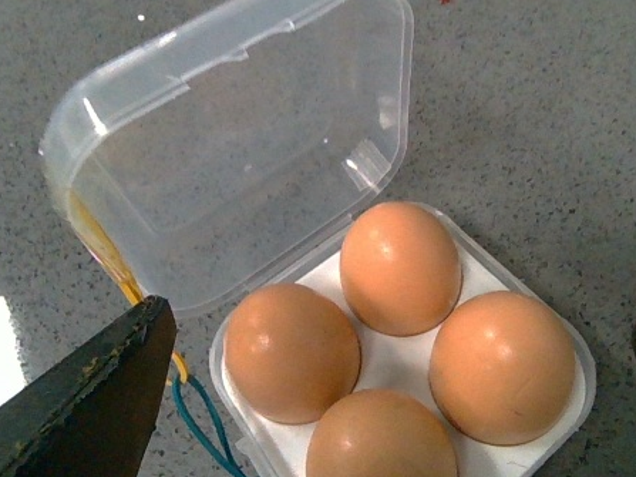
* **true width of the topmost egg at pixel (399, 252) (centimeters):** 3.9
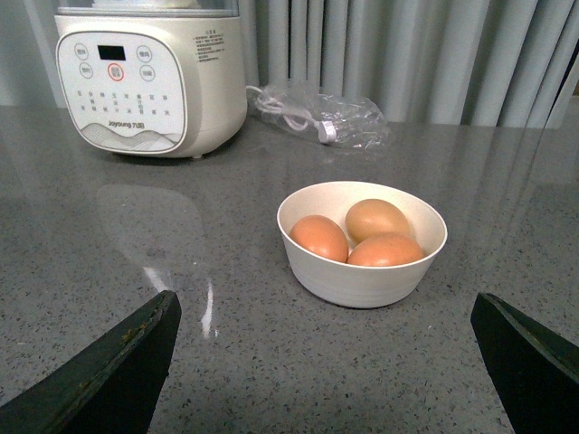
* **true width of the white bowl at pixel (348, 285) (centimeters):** 10.4
